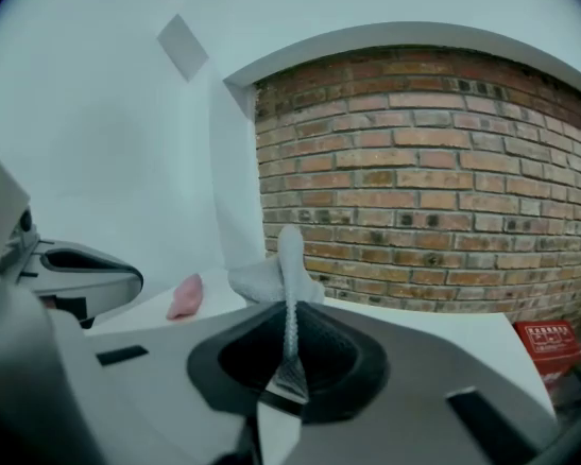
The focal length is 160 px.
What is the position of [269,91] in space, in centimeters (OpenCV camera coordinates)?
(-8.3, -53.6, 48.6)

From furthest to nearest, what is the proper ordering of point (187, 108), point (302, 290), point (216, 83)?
point (187, 108), point (216, 83), point (302, 290)

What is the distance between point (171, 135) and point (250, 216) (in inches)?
16.03

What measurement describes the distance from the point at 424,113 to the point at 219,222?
69.9cm

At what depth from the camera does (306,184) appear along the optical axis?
52.0 cm

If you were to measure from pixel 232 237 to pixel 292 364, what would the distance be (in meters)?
0.49

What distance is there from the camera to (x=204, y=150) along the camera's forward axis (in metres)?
0.43

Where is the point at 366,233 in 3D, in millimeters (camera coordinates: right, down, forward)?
(236, 3, 469)

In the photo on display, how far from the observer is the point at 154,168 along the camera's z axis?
15.54 inches

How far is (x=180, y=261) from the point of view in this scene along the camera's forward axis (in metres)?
0.47

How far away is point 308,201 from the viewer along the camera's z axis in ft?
1.74

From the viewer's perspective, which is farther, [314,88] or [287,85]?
[287,85]

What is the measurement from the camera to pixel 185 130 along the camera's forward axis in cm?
45.0

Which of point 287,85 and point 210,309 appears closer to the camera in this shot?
point 210,309

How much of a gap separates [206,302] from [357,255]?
0.46 m

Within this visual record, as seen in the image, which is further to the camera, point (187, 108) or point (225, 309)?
point (187, 108)

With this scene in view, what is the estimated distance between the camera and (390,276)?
0.47m

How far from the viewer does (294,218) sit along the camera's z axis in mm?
571

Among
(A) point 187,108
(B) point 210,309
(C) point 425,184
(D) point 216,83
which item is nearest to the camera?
(B) point 210,309

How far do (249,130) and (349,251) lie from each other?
0.58 meters

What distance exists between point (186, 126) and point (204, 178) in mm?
226

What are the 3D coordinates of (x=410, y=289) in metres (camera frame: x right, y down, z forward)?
(0.391, 0.190, 0.441)

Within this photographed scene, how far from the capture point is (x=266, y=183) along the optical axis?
0.59m
